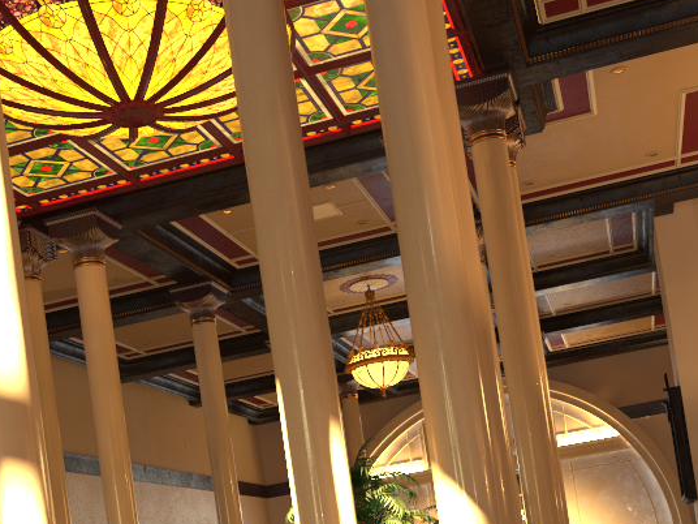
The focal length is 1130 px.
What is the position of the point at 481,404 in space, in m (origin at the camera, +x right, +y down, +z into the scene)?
(0.73, 0.77, 6.22)

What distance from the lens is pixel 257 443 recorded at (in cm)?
2923

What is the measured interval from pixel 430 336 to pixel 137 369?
16077 mm

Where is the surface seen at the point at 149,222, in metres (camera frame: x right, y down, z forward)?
(-2.39, -0.43, 14.01)

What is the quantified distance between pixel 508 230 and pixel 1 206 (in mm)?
8362

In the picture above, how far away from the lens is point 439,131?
6652mm

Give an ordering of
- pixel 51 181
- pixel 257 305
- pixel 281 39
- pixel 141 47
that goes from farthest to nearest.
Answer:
pixel 257 305 > pixel 51 181 > pixel 141 47 > pixel 281 39

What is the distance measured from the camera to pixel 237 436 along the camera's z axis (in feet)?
91.7

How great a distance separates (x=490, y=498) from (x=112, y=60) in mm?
5460

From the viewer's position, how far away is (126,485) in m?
12.7

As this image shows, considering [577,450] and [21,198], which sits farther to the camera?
[577,450]

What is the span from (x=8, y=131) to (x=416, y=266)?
6729 millimetres

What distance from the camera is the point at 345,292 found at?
19477mm

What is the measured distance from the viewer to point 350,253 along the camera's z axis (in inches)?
669

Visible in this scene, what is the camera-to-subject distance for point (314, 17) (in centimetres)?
1068

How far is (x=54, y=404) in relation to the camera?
13205 mm

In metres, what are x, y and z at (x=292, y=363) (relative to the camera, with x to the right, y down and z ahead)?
(-0.32, 0.56, 6.45)

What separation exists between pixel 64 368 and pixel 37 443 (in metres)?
17.6

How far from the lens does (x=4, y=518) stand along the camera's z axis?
298cm

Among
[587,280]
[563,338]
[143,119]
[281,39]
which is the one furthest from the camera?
[563,338]

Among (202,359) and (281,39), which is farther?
(202,359)

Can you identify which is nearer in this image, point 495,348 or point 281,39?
point 281,39

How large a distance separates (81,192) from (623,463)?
17.3 meters
